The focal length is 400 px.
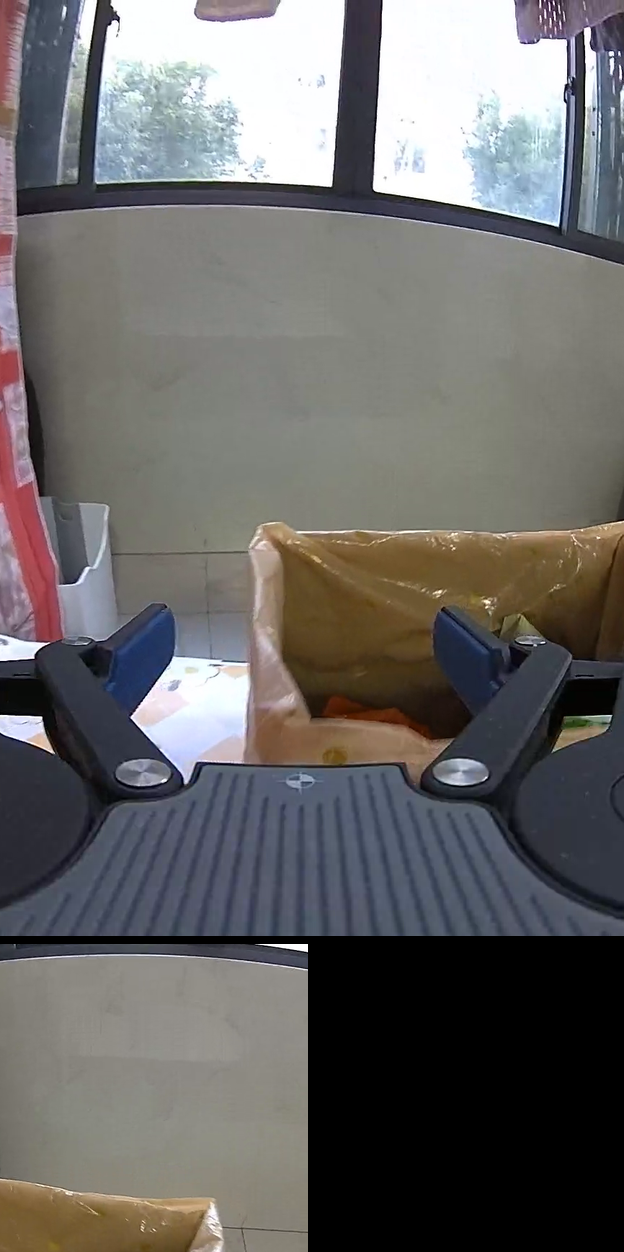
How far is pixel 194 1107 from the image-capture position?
4.637ft

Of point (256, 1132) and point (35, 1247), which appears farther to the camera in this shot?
point (256, 1132)

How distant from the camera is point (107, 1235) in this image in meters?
0.313

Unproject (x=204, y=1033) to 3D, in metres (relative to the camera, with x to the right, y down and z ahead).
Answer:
(0.170, -0.215, 1.353)

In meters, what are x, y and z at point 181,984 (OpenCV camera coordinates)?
(0.096, -0.375, 1.322)

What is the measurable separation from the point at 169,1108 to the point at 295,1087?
1.460ft

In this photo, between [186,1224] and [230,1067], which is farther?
[230,1067]

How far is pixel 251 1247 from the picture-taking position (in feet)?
4.604

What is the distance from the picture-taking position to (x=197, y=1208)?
0.299 metres

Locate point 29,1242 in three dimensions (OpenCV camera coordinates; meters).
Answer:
(-0.106, 0.123, 0.325)

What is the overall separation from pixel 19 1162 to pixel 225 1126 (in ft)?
2.555

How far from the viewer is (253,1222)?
150.8 centimetres

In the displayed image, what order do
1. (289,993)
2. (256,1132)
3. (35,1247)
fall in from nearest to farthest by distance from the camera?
(35,1247), (289,993), (256,1132)

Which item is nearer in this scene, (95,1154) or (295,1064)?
(295,1064)

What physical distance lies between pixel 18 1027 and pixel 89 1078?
0.309m

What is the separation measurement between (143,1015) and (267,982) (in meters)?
0.429

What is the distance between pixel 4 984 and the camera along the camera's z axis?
1346 millimetres

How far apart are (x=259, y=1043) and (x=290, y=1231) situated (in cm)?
73.9

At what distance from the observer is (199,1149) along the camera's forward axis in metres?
1.448

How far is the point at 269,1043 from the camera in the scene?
4.413 ft

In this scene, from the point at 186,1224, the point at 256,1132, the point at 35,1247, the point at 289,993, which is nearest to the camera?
the point at 186,1224

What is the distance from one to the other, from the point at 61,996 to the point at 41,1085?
0.324 m

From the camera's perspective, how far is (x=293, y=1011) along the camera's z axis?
1.313m
